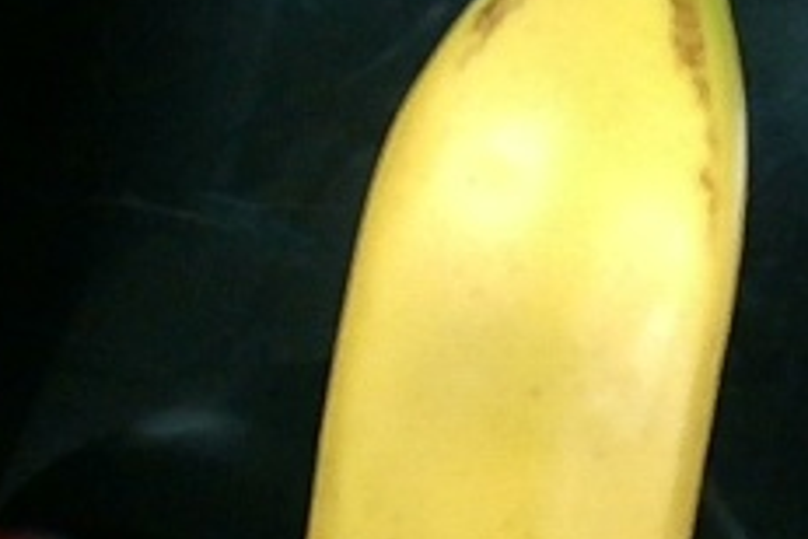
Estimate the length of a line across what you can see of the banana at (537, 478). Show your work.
True size ≈ 3.5 cm
Opposite edges: (319, 443), (695, 504)
Size in the image = sqrt((695 - 319)^2 + (504 - 443)^2) = 381 px
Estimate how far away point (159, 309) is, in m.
0.234
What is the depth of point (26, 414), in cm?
24.0
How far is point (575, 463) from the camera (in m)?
0.115
